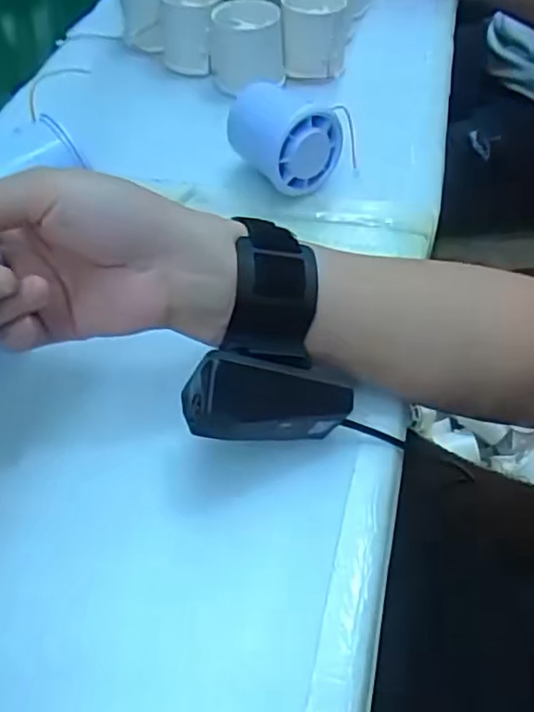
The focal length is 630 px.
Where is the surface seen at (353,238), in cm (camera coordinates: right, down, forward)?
(5.4, -7.3, 39.0)

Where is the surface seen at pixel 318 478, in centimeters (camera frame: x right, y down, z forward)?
(2.4, 5.5, 28.3)

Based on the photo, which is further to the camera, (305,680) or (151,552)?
(151,552)

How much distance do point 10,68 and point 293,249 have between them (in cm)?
126.4

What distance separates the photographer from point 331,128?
393 mm

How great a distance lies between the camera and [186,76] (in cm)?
51.2

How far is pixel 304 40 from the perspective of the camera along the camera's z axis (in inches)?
19.31

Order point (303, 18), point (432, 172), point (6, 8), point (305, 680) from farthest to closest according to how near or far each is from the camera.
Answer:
point (6, 8) > point (303, 18) > point (432, 172) > point (305, 680)

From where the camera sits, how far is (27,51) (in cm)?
126.5

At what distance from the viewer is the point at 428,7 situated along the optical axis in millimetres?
622

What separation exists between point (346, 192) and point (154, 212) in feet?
0.637

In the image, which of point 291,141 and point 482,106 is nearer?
point 291,141

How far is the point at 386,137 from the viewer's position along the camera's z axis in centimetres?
45.1

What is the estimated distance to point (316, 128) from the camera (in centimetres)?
38.5

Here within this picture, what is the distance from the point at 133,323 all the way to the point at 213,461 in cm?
7.2

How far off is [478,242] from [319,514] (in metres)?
0.704

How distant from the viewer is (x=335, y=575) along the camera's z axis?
255mm

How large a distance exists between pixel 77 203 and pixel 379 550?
18.5cm

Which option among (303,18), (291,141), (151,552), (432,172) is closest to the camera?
(151,552)

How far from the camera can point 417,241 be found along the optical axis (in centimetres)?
39.0

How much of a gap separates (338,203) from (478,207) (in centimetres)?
51.5

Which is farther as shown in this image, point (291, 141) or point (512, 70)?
point (512, 70)

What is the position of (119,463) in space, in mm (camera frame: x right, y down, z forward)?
(-66, 49, 290)
